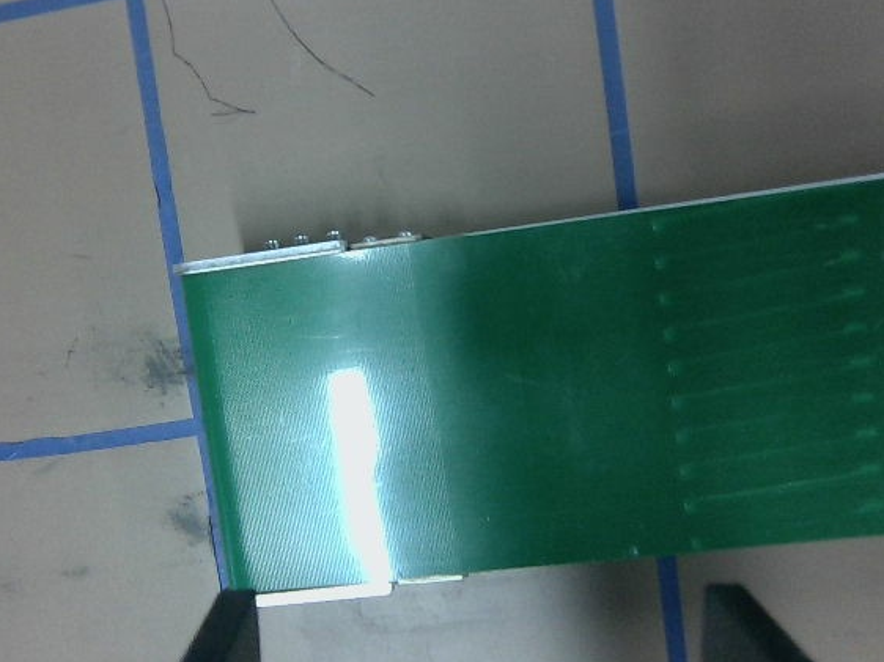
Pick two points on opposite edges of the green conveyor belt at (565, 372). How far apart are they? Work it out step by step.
Physical size ≈ 14.5 cm
Edges: (549, 226), (586, 559)
Size in pixels = √((586 − 549)² + (559 − 226)²) = 335 px
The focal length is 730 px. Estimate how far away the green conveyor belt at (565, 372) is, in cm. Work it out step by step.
Distance = focal length × physical size / size in pixels = 730 × 14.5 / 335 = 31.6 cm
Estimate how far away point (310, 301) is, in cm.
32.2
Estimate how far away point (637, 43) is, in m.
0.361
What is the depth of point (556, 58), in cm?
36.6
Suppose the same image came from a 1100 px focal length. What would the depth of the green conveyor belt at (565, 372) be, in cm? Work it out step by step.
Distance = focal length × physical size / size in pixels = 1100 × 14.5 / 335 = 47.6 cm
